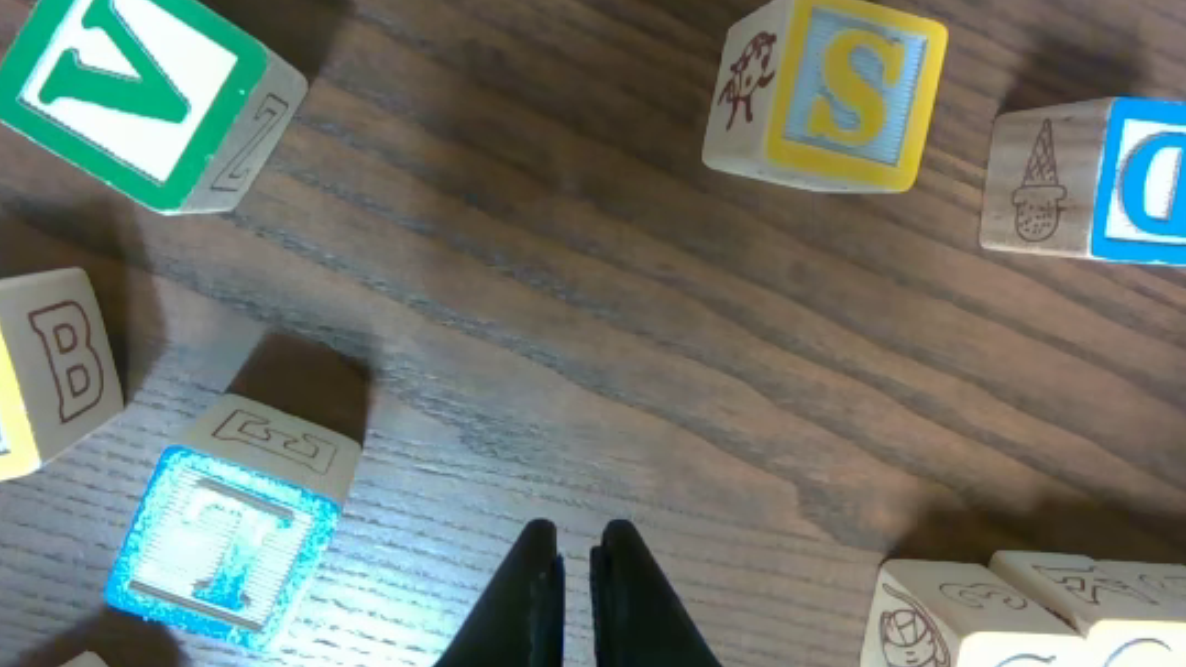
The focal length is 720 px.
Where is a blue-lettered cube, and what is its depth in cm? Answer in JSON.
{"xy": [1110, 172], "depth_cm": 13.3}
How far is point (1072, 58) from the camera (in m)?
0.160
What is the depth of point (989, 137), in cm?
16.0
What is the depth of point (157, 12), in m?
0.103
